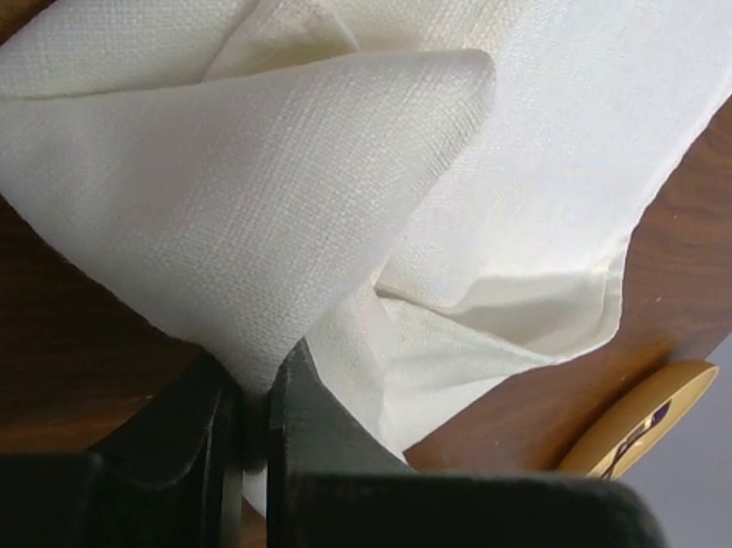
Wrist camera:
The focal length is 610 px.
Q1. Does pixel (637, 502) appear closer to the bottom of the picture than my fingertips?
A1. yes

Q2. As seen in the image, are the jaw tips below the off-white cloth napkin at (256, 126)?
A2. yes

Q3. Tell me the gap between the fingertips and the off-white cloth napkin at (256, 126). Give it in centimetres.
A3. ~6.6 cm

